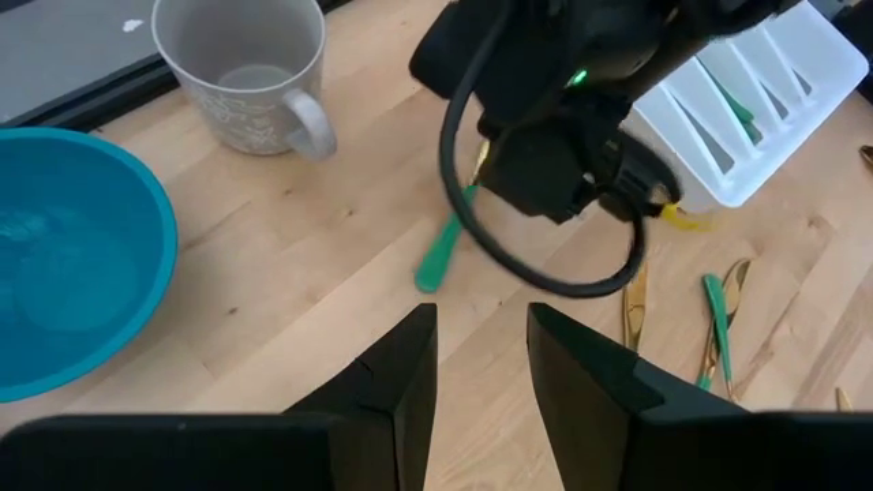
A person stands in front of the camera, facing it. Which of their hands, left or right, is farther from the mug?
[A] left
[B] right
[A] left
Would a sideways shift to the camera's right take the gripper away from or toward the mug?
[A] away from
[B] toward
[A] away from
